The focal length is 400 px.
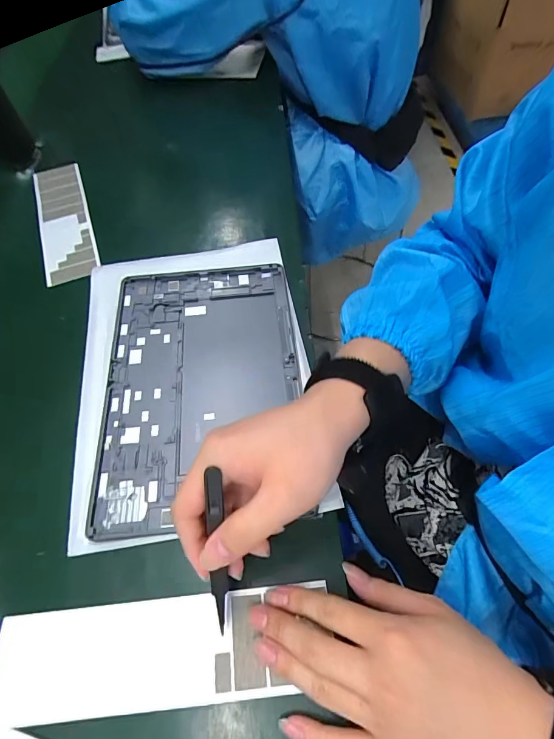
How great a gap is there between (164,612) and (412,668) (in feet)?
0.51

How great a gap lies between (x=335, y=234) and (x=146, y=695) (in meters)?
0.82

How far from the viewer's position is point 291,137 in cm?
74.4

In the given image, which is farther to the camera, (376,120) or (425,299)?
(376,120)

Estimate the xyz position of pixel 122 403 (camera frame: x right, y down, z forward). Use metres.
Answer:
(-0.134, 0.029, 0.342)

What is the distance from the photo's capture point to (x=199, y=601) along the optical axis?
10.45 inches

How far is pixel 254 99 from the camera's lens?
712 mm

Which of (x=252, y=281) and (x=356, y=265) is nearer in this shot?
(x=252, y=281)

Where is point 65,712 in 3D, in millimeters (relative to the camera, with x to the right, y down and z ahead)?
(-127, 206, 238)

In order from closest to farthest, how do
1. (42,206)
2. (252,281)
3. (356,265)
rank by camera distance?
1. (252,281)
2. (42,206)
3. (356,265)

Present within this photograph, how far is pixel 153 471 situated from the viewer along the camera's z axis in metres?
0.31

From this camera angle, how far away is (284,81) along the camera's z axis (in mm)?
699

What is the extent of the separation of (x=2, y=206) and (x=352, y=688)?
746mm

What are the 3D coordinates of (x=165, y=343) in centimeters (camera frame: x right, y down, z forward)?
(-10.5, -2.5, 37.4)

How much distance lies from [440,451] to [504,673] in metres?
0.19

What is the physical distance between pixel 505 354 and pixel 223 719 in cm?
28.3

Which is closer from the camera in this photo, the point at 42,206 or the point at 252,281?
the point at 252,281

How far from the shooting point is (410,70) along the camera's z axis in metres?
0.74

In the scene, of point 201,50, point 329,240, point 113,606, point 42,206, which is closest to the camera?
point 113,606

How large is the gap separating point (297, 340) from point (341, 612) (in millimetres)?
218

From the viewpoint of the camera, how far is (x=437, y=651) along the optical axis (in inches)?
8.41

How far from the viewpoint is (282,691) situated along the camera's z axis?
0.24 m

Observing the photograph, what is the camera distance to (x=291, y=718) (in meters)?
0.23
